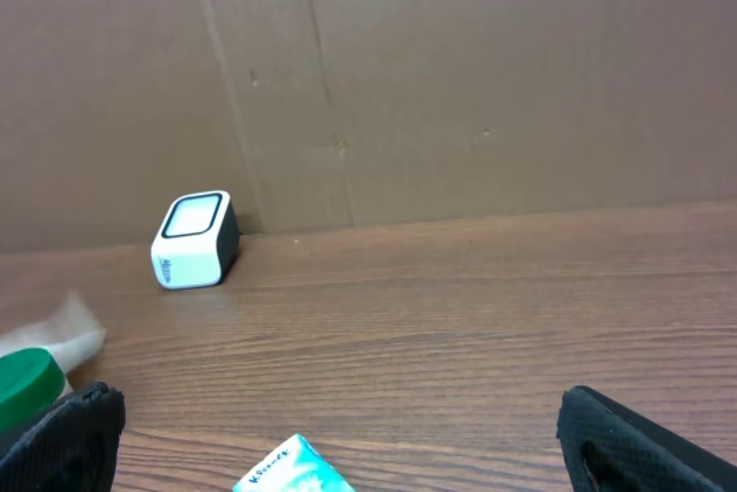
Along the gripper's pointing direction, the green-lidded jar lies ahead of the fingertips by 162 mm.
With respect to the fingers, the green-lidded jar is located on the left.
